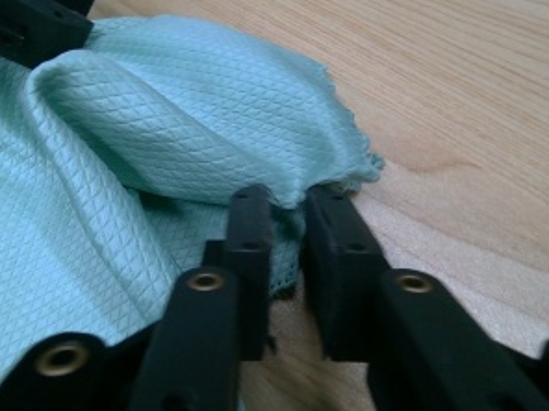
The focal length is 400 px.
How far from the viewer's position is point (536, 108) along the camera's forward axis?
0.131 m

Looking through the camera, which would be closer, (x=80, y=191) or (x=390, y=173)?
(x=80, y=191)

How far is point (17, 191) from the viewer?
11.3 cm

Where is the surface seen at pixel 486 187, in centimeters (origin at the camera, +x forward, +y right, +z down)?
(11.9, 6.1, -0.5)

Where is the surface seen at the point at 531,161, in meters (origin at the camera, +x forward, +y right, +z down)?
(0.122, 0.075, -0.013)

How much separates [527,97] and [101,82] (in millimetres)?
128

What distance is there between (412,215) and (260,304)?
62 mm

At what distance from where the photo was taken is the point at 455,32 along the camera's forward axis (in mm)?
149

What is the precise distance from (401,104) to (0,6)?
12.1 centimetres

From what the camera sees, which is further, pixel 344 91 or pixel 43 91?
pixel 344 91

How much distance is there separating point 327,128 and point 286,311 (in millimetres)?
47

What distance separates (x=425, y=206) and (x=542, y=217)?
0.031 m

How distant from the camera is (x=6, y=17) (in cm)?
10.6

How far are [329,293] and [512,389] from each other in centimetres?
3.4

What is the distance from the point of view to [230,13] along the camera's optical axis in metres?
0.162

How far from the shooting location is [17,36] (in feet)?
0.351

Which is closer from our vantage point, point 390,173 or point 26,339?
point 26,339

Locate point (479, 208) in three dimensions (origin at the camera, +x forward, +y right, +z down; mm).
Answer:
(116, 57, 1)

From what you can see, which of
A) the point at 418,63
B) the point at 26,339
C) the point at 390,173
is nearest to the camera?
the point at 26,339

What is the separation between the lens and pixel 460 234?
0.113m

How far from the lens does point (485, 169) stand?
0.122m

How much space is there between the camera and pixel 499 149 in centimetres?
12.5

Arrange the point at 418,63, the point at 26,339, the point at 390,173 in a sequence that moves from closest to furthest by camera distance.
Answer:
1. the point at 26,339
2. the point at 390,173
3. the point at 418,63
